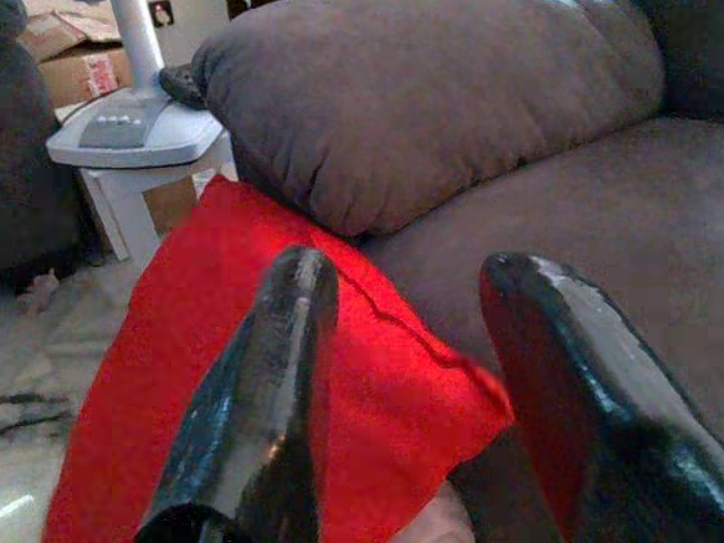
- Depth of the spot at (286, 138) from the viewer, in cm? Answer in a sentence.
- The distance between the lens and the spot at (286, 138) is 39.3 cm.
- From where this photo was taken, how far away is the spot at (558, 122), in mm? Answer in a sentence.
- The spot at (558, 122) lies at roughly 510 mm from the camera.
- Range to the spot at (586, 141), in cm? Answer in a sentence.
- The spot at (586, 141) lies at roughly 54.5 cm from the camera.
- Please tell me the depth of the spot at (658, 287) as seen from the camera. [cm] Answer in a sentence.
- From the lens, the spot at (658, 287) is about 34.5 cm away.
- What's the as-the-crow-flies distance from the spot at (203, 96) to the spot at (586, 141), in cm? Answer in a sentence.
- The estimated distance from the spot at (586, 141) to the spot at (203, 96) is 40.7 cm.
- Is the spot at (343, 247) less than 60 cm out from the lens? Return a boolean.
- True
